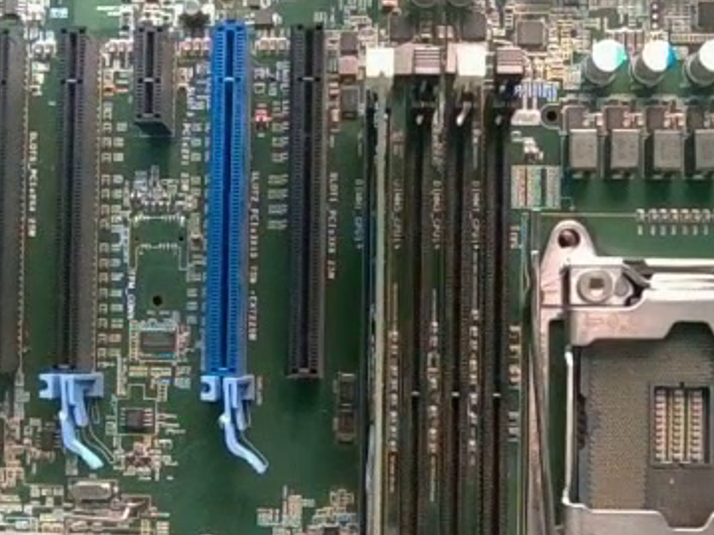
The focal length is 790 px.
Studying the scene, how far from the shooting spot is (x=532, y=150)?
0.212m

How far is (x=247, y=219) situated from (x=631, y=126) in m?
0.103

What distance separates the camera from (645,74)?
21.0 centimetres

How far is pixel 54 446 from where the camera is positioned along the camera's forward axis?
0.202 metres

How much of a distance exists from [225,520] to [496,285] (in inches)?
3.69

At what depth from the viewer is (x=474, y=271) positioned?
206 mm

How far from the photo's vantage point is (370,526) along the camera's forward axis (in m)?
0.178

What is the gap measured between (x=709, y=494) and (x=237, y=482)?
0.396 ft

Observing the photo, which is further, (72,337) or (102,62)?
(102,62)

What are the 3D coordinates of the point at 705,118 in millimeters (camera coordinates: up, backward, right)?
(38, -212, 90)

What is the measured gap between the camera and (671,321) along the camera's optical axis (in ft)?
0.647

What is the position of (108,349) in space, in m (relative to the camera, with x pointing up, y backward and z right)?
(-0.022, -0.206, -0.067)

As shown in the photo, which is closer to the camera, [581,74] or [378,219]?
[378,219]

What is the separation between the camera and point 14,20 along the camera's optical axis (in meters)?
0.218

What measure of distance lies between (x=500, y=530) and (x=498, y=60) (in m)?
0.116

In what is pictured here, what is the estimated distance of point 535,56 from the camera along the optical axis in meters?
0.215

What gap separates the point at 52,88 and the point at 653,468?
0.188m

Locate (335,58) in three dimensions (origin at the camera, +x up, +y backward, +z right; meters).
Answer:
(0.055, -0.215, -0.006)

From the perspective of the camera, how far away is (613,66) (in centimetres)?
20.7

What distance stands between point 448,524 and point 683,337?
7.6 centimetres

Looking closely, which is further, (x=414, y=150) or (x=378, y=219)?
(x=414, y=150)
